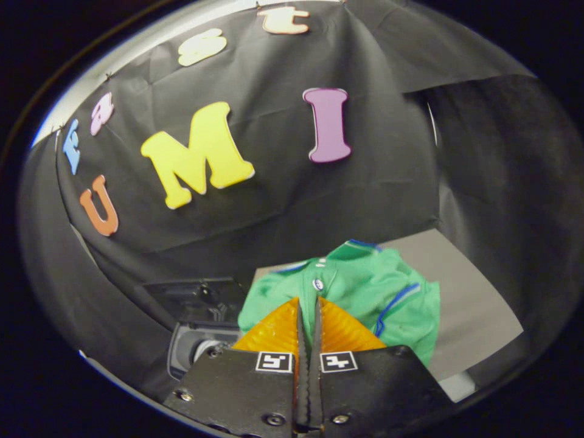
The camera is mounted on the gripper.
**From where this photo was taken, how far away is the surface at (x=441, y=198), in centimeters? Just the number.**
53.5

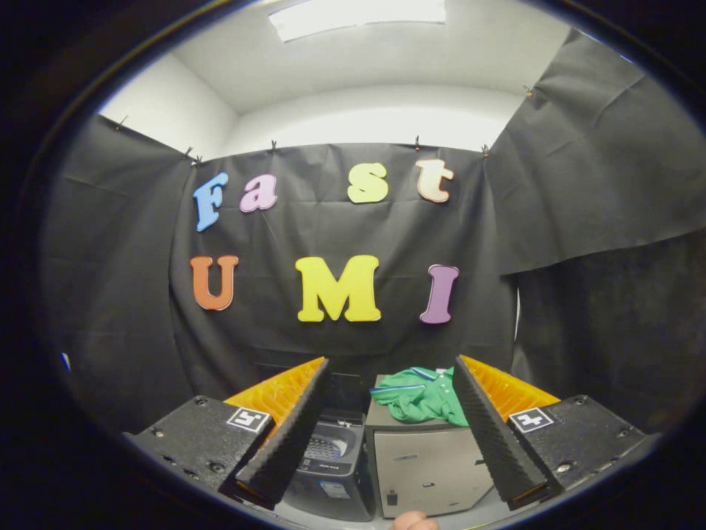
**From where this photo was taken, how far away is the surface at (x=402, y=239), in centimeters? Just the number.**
97.2

